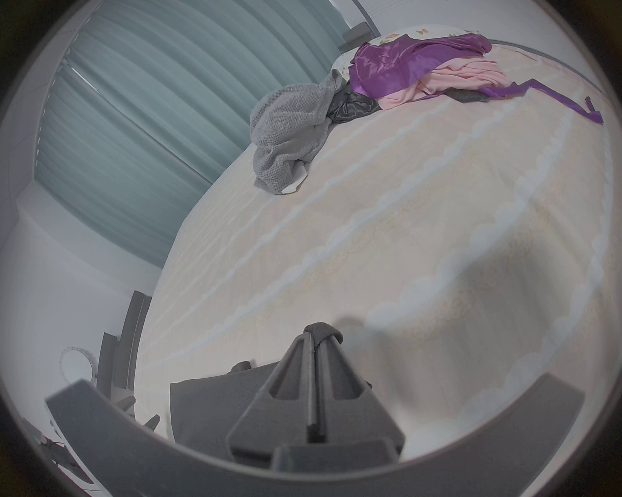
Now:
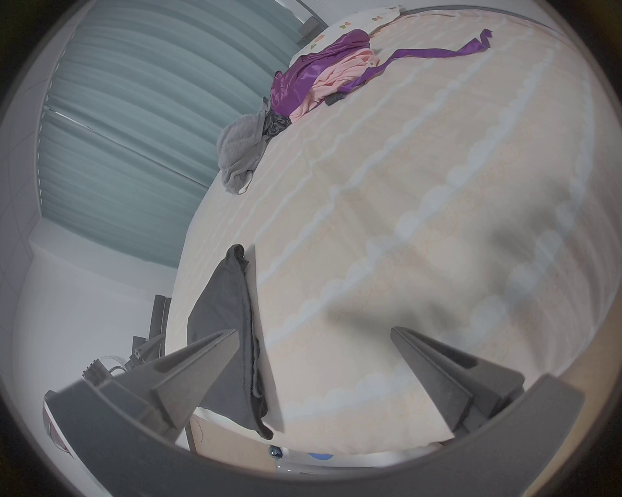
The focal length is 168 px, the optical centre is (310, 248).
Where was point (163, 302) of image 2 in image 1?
[141, 301]
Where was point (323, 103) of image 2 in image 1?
[444, 97]
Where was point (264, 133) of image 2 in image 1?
[329, 115]
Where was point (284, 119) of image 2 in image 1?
[365, 102]
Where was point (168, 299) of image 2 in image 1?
[148, 298]
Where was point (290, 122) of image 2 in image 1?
[377, 108]
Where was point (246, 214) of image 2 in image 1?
[313, 238]
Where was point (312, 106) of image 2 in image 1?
[418, 97]
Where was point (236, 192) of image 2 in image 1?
[277, 190]
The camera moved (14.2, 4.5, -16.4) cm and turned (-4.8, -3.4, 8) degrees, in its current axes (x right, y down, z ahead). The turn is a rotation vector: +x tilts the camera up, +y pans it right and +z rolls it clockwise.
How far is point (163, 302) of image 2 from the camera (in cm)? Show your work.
In image 1: (141, 301)
Lens distortion: too large to triangulate
Depth ≈ 185.5 cm
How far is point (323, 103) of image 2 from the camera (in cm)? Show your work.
In image 1: (444, 97)
Lens distortion: too large to triangulate
Depth ≈ 28.2 cm
